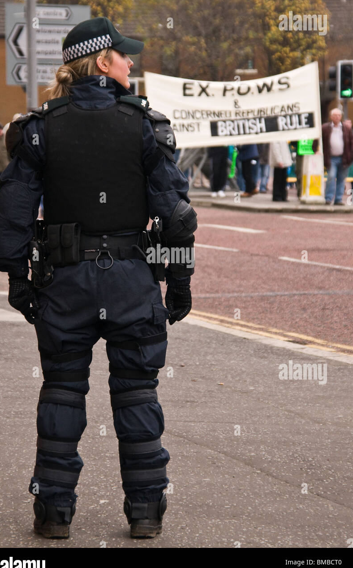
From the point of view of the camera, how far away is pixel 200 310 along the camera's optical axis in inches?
343

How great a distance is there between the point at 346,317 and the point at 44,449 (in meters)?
5.15

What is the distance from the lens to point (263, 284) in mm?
10084

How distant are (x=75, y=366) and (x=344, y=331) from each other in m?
4.53

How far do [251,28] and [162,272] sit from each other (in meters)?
43.8

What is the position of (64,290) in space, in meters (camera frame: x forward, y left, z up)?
(3.47, 0.40, -0.02)

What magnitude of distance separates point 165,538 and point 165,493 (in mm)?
465

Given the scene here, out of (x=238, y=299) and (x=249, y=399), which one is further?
(x=238, y=299)

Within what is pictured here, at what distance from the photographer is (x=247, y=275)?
10.7m

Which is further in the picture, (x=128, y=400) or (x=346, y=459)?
(x=346, y=459)

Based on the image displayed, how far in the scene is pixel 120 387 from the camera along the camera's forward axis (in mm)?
3484

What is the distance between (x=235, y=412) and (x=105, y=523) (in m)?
1.73

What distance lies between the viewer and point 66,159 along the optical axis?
347 cm

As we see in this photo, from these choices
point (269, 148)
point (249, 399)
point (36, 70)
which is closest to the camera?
point (249, 399)

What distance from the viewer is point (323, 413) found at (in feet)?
17.2

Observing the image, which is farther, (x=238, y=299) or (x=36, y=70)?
(x=36, y=70)

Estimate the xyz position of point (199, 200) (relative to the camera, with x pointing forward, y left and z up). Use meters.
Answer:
(20.52, -0.49, 1.78)

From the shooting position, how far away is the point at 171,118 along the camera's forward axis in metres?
20.4

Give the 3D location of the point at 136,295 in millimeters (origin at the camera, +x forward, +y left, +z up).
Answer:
(3484, 145, -42)

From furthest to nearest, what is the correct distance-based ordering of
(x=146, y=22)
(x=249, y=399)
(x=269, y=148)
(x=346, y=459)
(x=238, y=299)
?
1. (x=146, y=22)
2. (x=269, y=148)
3. (x=238, y=299)
4. (x=249, y=399)
5. (x=346, y=459)

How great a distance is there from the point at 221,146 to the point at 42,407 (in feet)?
58.0

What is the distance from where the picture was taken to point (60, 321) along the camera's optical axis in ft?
11.4

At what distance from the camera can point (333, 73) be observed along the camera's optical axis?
21909 millimetres
